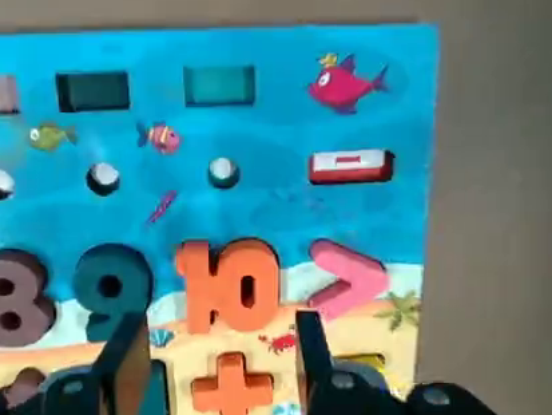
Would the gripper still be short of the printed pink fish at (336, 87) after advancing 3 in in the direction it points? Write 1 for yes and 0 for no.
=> 0
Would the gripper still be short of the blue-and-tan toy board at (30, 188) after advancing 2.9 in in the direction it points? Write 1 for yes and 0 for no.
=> 0
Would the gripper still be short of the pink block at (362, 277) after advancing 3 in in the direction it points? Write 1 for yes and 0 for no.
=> 0
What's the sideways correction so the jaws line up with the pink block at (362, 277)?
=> Roughly 2 in to the right for the pink block at (362, 277).
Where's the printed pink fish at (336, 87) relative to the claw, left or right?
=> For the printed pink fish at (336, 87), it's right.
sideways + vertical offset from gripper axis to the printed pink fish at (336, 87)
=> In the gripper frame, pointing the fingers straight at the printed pink fish at (336, 87) calls for a shift of 2 in to the right and 3 in up.
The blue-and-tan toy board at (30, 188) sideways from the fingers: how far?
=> Just about 3 in to the left.
